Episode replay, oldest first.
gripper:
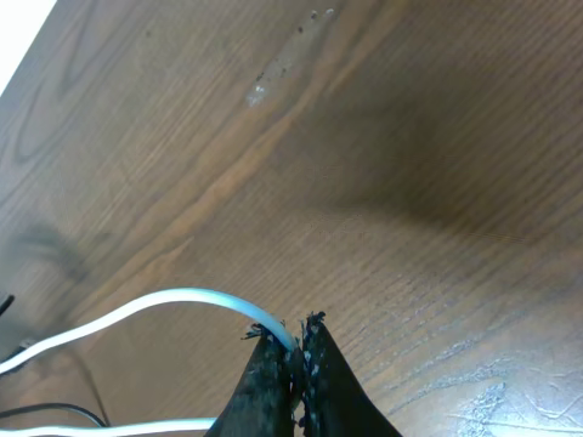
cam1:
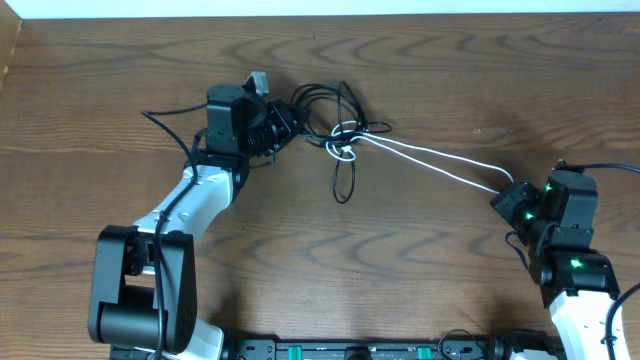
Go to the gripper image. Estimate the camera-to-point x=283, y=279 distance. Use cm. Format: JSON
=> {"value_cm": 25.1}
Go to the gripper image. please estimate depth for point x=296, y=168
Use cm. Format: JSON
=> {"value_cm": 25.6}
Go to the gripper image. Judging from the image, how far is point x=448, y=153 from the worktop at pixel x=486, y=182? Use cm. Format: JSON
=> {"value_cm": 2.5}
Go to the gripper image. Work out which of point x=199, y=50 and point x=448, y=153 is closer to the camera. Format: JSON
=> {"value": "point x=448, y=153"}
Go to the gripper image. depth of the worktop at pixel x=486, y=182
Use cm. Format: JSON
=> {"value_cm": 19.9}
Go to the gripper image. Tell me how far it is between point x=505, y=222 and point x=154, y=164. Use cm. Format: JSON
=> {"value_cm": 25.8}
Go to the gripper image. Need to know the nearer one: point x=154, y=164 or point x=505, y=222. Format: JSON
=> {"value": "point x=505, y=222"}
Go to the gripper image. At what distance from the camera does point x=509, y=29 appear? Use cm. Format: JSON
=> {"value_cm": 20.2}
